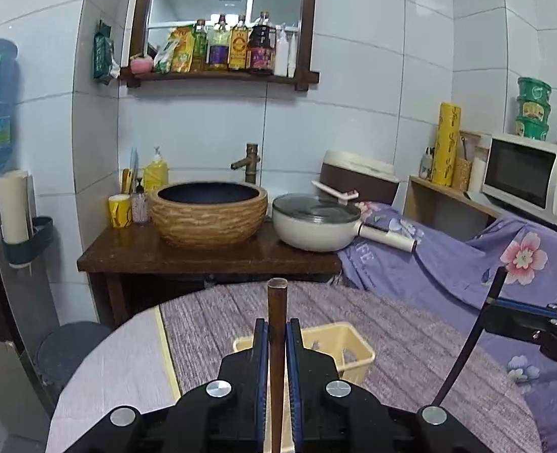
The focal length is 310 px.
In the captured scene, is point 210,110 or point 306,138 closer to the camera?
point 210,110

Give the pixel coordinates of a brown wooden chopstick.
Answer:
(274, 407)

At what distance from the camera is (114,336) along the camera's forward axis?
49.4cm

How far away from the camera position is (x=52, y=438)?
0.266 metres

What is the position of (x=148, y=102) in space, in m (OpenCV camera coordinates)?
(-0.506, -0.492, 1.086)

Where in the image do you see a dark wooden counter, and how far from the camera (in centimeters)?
[205,260], 85.2 centimeters

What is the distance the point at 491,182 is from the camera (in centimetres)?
96.3

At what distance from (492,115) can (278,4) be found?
0.983 meters

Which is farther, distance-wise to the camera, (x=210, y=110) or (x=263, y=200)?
(x=210, y=110)

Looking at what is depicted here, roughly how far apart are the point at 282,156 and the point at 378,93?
1.679 ft

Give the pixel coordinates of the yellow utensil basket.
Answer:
(352, 351)

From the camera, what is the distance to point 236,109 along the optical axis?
1159 mm

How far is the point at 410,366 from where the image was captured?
48.7 centimetres

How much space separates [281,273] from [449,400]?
597 millimetres

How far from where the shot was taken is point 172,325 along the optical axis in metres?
0.541

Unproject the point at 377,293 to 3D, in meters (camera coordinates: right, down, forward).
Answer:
(0.292, 0.193, 0.871)

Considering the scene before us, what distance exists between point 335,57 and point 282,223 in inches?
29.81

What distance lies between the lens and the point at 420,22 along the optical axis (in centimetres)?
112.5

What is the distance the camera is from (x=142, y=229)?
1.031 metres

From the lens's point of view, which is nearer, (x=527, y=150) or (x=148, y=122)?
(x=527, y=150)

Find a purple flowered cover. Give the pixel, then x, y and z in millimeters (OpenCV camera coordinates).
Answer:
(479,260), at (632, 96, 835)
